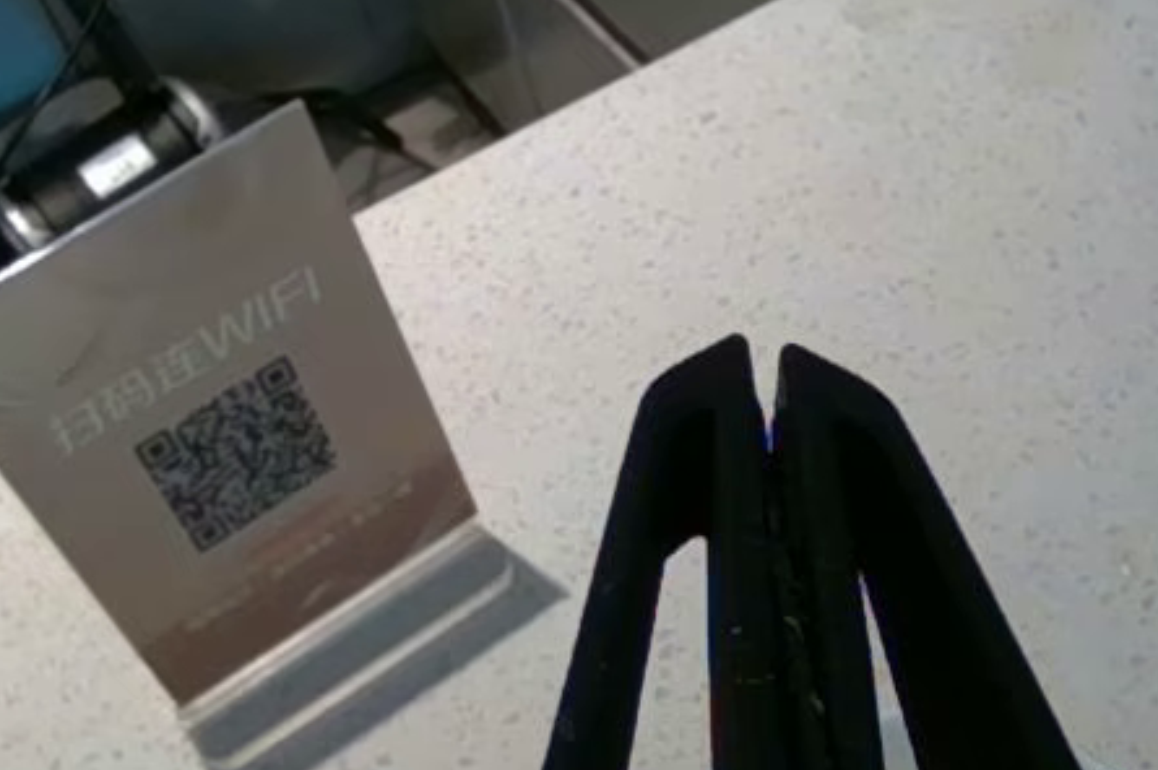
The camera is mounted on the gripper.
(1) is the QR sign more than 4 in across
Solution: No.
(2) which way must the QR sign travel sideways to end up centred in the photo?
Solution: Right.
